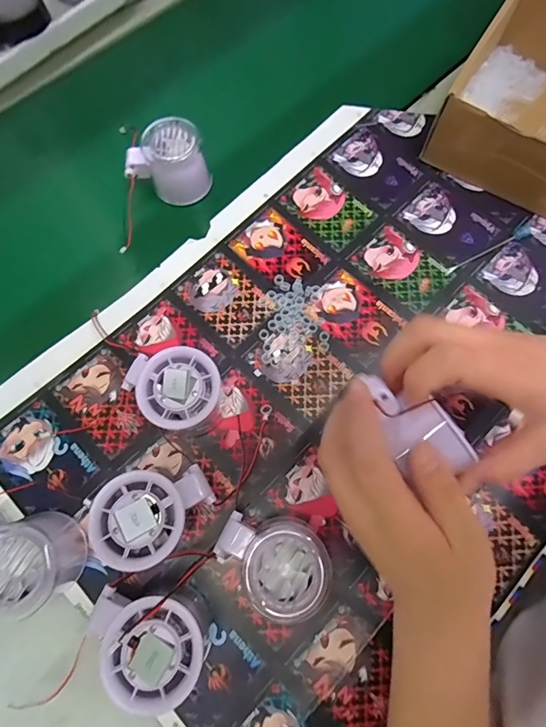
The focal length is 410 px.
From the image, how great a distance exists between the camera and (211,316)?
1.197 ft

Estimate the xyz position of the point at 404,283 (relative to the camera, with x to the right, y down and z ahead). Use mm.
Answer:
(118, -72, 369)

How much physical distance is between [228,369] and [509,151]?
0.304 meters

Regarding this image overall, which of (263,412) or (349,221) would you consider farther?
(349,221)

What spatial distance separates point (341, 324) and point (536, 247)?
7.77 inches

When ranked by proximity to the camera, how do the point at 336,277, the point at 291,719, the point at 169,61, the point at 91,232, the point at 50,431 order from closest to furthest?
the point at 291,719, the point at 50,431, the point at 336,277, the point at 169,61, the point at 91,232

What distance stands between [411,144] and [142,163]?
0.265 m

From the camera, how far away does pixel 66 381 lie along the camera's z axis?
13.57 inches

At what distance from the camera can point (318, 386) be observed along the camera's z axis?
13.56 inches

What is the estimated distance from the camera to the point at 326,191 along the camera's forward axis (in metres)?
0.400

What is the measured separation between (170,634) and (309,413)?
0.582 ft

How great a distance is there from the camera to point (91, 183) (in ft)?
2.395

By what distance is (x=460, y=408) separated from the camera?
220 millimetres

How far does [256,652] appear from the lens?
288 millimetres

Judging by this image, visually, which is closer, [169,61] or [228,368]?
[228,368]

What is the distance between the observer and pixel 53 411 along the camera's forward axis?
0.336 m

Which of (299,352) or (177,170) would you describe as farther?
(177,170)

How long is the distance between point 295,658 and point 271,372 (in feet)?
0.685

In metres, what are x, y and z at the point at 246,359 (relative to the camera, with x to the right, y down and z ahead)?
(-0.023, -0.003, 0.353)

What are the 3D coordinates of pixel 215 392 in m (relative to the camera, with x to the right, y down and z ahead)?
(-0.041, 0.021, 0.294)

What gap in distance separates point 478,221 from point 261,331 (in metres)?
0.232

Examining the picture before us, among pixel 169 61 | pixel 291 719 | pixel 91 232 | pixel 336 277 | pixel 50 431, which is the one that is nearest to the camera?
pixel 291 719

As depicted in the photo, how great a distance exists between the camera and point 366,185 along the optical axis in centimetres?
40.2
